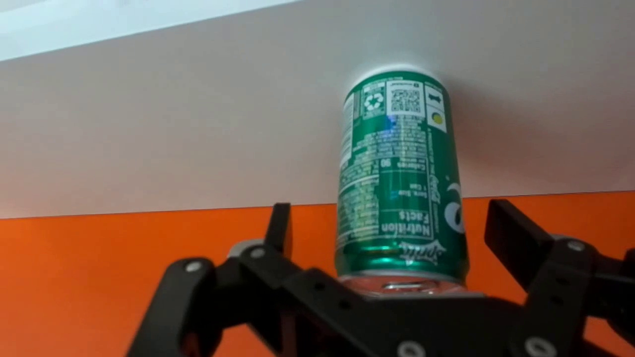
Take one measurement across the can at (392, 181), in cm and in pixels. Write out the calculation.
Physical size ~ 5.5 cm
Opposite edges: (339, 181), (460, 181)
Apparent size = 460 - 339 = 121 px
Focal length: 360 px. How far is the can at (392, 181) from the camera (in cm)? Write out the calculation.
Depth = focal length * physical size / apparent size = 360 * 5.5 / 121 = 16.4 cm
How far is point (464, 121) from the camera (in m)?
0.217
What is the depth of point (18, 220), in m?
0.443
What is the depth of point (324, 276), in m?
0.097
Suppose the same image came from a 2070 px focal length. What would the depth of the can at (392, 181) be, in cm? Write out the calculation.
Depth = focal length * physical size / apparent size = 2070 * 5.5 / 121 = 94.1 cm
